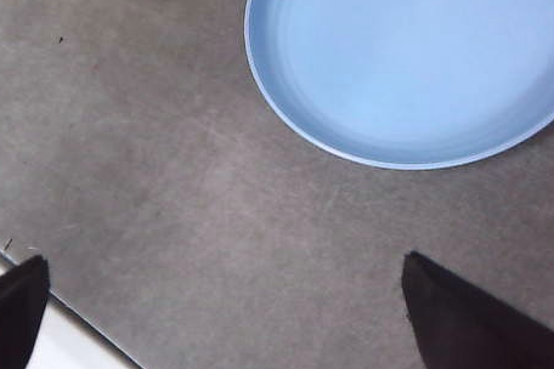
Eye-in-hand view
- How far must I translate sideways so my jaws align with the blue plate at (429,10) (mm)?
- It's 125 millimeters to the right.
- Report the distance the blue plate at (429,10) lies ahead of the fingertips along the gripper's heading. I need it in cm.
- It's 24.0 centimeters.
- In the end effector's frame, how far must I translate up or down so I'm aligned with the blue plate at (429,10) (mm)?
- You'd move 24 millimeters up.
